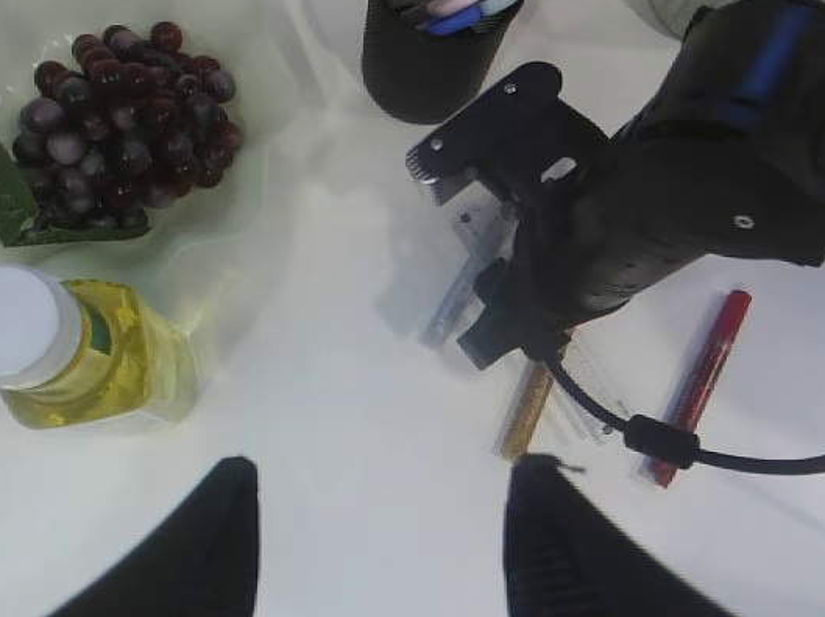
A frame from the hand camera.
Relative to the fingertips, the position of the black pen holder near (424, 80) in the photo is higher.
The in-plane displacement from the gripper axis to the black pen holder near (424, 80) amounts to 3 cm right and 4 cm up.
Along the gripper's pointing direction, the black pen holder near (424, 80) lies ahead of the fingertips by 35 cm.
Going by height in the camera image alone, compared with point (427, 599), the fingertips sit higher.
